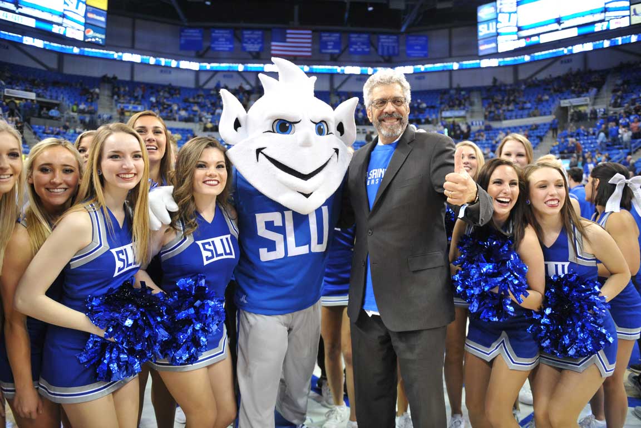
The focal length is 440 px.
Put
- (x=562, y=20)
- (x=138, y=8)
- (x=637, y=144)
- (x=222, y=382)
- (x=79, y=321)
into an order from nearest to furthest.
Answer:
(x=79, y=321) → (x=222, y=382) → (x=637, y=144) → (x=562, y=20) → (x=138, y=8)

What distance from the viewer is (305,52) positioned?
67.8ft

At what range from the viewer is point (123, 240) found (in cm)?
207

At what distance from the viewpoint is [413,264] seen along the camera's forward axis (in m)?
2.21

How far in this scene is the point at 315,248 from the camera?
2572mm

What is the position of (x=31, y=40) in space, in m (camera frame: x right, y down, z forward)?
(-11.80, -7.07, 17.84)

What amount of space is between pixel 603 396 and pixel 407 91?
8.39 feet

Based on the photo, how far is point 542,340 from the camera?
90.0 inches

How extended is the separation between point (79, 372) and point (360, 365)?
1388 mm

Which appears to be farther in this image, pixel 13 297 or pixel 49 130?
pixel 49 130

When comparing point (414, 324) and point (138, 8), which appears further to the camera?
point (138, 8)

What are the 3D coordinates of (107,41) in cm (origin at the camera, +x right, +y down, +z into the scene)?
(-976, -788, 2000)

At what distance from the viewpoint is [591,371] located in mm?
2285

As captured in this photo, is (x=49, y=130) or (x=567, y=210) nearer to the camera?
(x=567, y=210)

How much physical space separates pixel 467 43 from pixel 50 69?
756 inches

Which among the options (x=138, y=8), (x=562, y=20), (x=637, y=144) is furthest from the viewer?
(x=138, y=8)

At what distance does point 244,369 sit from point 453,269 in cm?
139

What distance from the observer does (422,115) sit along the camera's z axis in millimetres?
21734

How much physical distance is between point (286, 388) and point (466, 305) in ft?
4.17

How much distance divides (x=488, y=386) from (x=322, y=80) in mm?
21240

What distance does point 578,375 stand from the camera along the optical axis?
89.8 inches

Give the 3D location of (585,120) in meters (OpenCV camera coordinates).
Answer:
(10.93, -3.87, 18.03)

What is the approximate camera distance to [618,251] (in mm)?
2379
